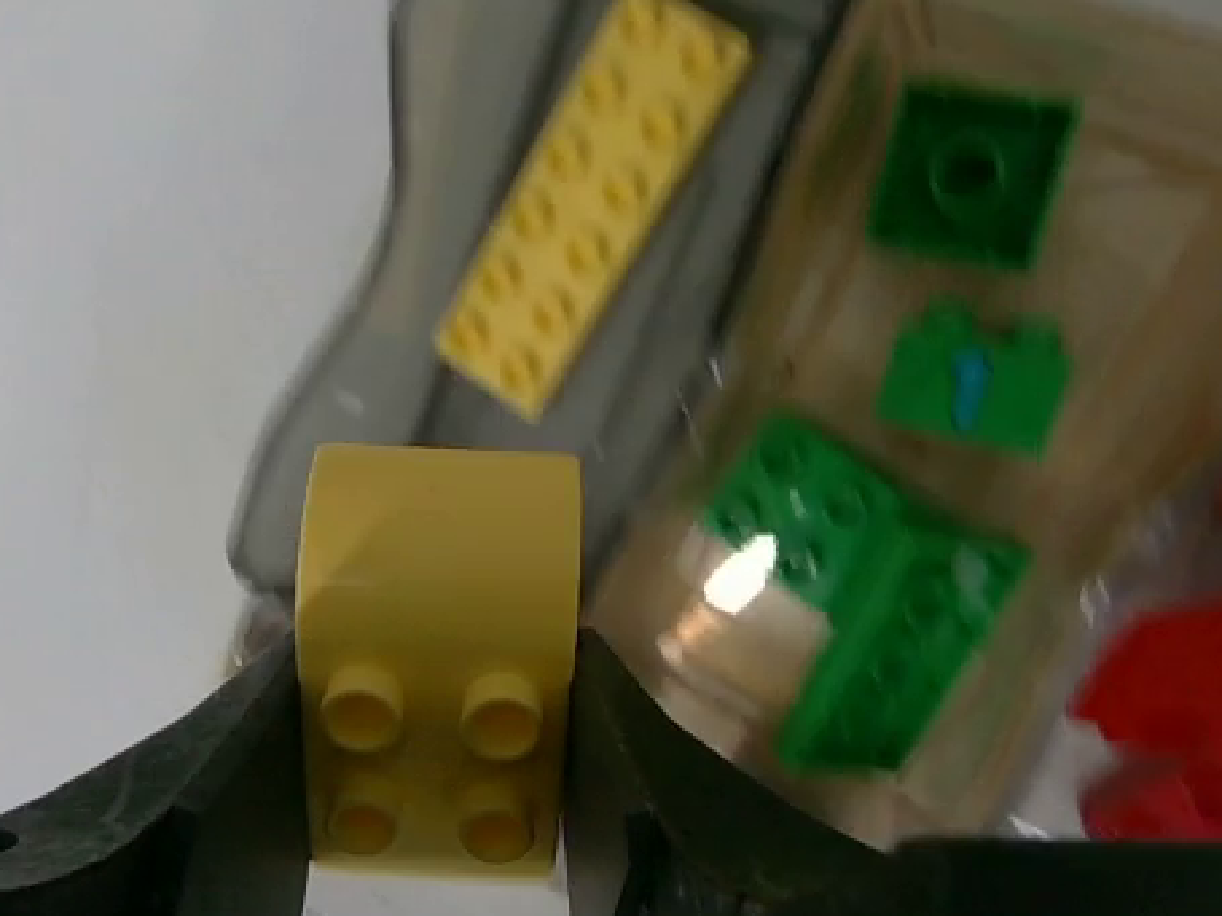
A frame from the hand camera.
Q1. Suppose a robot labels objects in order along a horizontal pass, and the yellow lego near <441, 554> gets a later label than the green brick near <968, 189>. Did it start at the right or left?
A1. Right.

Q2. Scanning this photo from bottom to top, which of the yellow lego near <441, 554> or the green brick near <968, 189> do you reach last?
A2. The green brick.

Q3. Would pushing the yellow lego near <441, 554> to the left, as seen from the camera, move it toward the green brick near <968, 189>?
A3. No.

